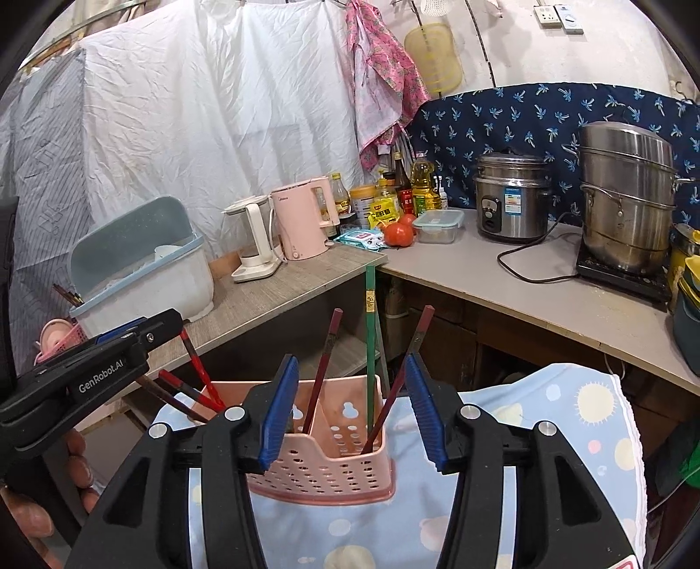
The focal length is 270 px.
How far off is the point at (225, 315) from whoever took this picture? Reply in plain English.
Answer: Estimated at 0.596 m.
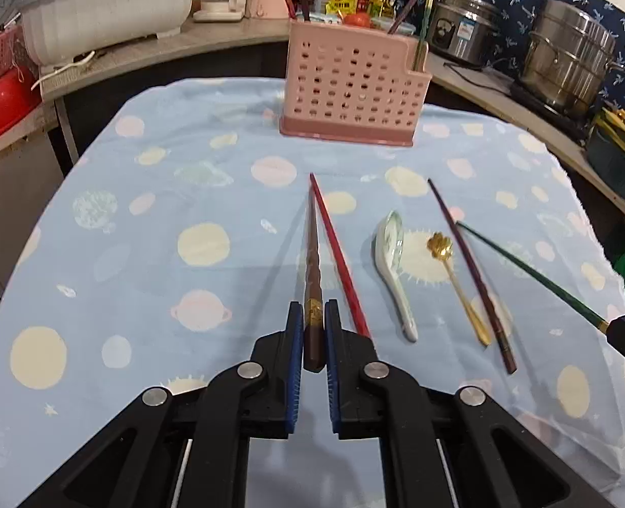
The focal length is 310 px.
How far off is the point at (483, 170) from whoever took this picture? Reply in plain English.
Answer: Estimated at 0.384 m.
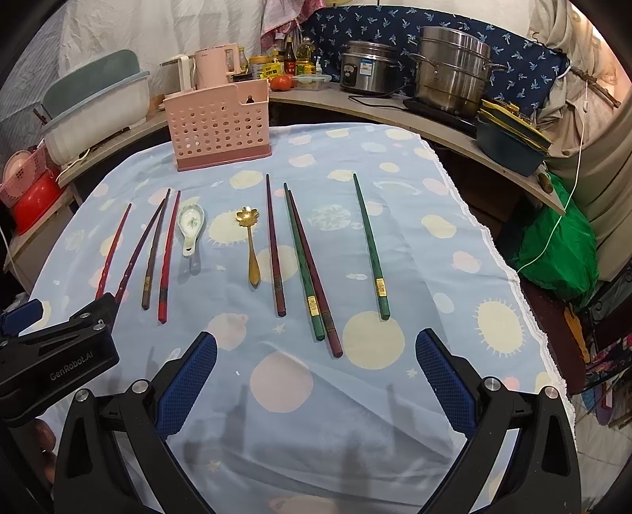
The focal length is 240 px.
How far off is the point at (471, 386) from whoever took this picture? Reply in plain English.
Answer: Estimated at 0.065 m.
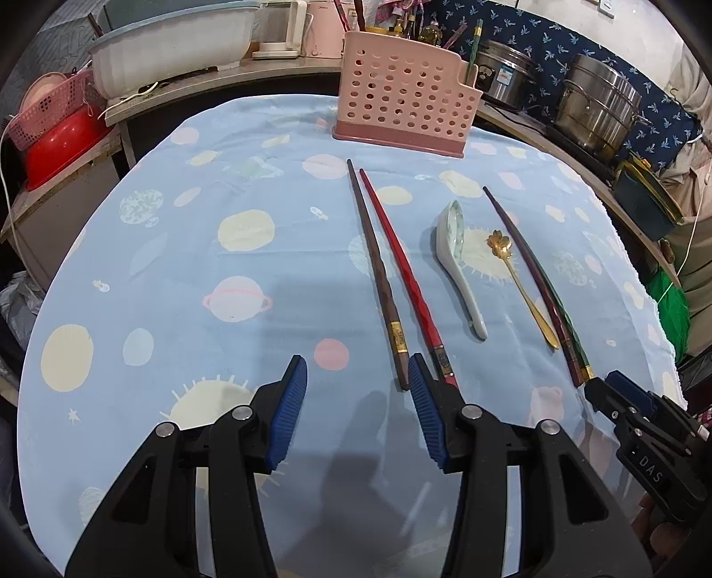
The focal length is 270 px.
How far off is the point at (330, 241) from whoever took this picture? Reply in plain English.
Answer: Estimated at 0.201 m.
